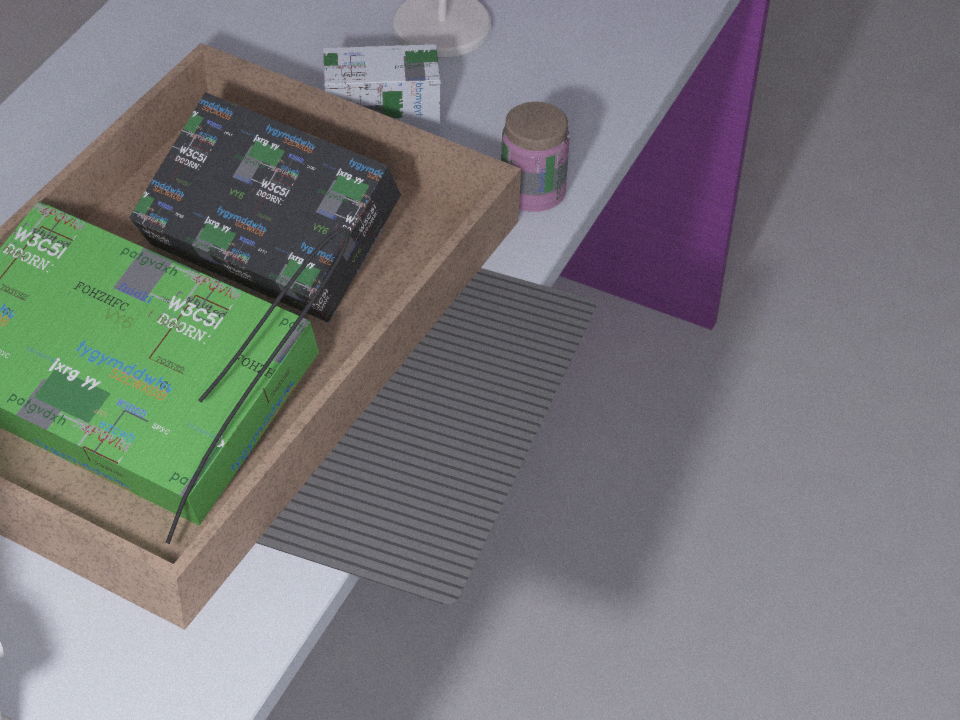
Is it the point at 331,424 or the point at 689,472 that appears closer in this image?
the point at 331,424

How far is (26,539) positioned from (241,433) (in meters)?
0.212

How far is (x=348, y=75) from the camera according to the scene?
2.031 meters

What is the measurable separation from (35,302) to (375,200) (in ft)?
1.128

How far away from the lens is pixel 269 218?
1.867m

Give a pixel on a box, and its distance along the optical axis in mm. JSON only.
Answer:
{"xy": [265, 204], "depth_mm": 1874}

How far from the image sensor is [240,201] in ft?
6.168

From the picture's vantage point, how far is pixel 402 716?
7.808 ft

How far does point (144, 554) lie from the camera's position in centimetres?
159.9

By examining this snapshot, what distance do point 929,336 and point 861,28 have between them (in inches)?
29.56

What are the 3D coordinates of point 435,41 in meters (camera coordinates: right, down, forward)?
(-0.051, -0.367, 2.177)

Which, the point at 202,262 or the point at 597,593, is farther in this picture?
the point at 597,593

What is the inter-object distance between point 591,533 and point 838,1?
4.286ft

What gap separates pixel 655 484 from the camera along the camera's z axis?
2.643 m

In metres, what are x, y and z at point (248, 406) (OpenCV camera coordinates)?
(-0.210, 0.042, 1.711)

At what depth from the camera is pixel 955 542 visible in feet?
8.483

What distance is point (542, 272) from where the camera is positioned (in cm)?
194.6

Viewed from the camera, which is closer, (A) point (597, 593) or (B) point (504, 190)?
(B) point (504, 190)
